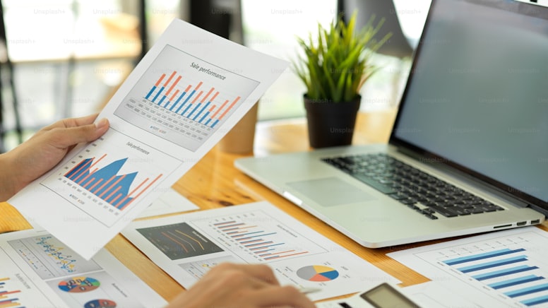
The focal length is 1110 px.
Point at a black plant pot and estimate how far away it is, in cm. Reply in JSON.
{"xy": [330, 121], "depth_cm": 157.0}
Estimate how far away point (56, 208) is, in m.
1.242
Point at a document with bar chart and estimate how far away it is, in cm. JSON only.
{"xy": [253, 246], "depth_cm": 128.1}
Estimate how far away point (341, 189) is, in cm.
140.8
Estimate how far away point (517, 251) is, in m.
1.276
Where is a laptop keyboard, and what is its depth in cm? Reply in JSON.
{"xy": [412, 186], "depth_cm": 140.6}
